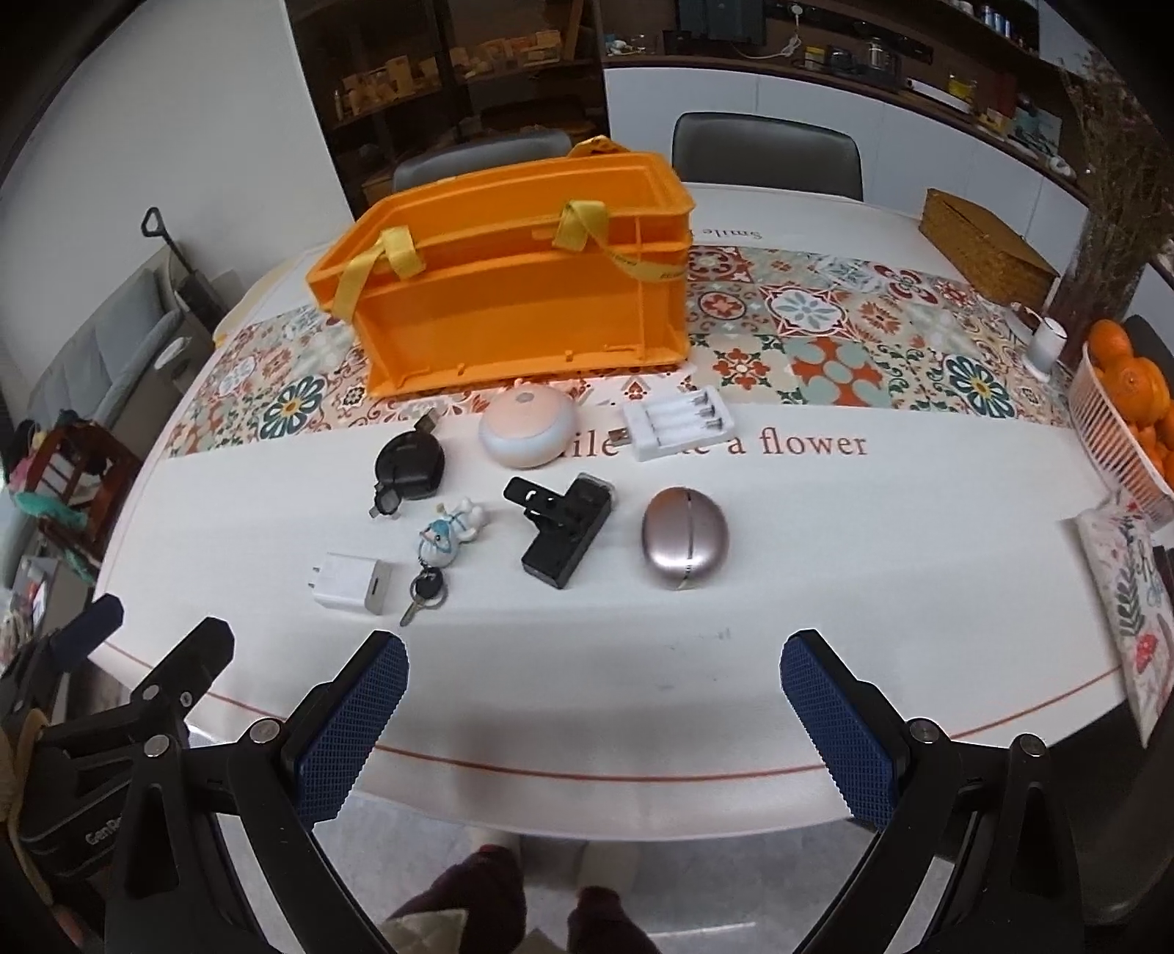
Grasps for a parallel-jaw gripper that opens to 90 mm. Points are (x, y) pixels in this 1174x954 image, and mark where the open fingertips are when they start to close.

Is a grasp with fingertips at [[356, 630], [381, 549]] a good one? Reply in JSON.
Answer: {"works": true}

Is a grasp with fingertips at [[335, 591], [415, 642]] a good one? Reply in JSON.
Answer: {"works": false, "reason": "finger_hits_object"}

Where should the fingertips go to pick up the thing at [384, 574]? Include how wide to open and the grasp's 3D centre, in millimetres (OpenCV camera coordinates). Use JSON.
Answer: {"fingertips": [[345, 626], [366, 552]], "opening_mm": 56, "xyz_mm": [-164, 57, 278]}

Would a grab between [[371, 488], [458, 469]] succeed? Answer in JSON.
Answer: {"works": true}

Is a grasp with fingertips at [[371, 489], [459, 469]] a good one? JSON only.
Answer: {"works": true}

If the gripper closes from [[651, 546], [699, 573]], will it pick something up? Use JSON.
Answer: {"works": false, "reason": "too_narrow"}

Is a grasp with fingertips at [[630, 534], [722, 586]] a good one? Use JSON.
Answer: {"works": true}

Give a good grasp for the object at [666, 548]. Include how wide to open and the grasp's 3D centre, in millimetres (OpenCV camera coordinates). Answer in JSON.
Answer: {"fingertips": [[625, 536], [741, 555]], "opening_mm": 73, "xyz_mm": [54, 24, 272]}

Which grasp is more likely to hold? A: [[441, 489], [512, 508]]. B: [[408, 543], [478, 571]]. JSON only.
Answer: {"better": "B", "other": "slips"}

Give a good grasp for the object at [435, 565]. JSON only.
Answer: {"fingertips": [[409, 558], [496, 550]]}

